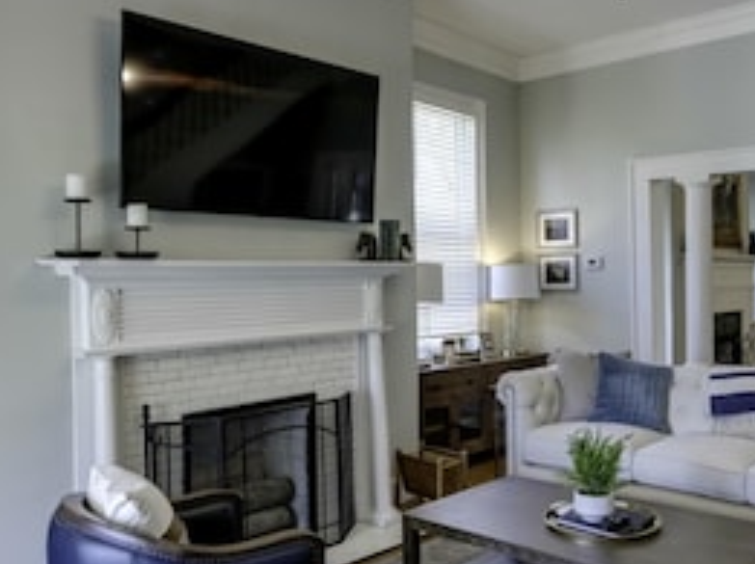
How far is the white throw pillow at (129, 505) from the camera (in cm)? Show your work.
Edge pixels: (86, 482), (175, 519)
Actual size: about 27.8 cm
Size in the image = sqrt((175 - 86)^2 + (519 - 482)^2) = 96 px
Focal length: about 760 px
Depth = focal length * actual size / size in the image = 760 * 27.8 / 96 = 220.1 cm
